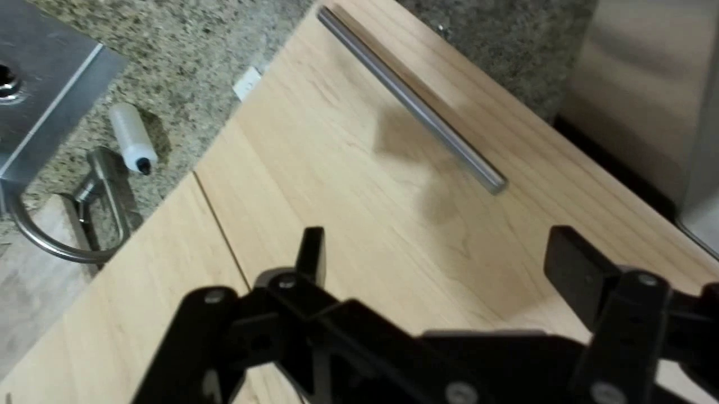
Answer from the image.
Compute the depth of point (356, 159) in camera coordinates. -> About 13.3 inches
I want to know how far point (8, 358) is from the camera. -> About 40.0 inches
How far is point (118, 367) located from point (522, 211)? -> About 16.2 inches
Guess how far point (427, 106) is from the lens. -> About 12.1 inches
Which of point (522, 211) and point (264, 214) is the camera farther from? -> Point (264, 214)
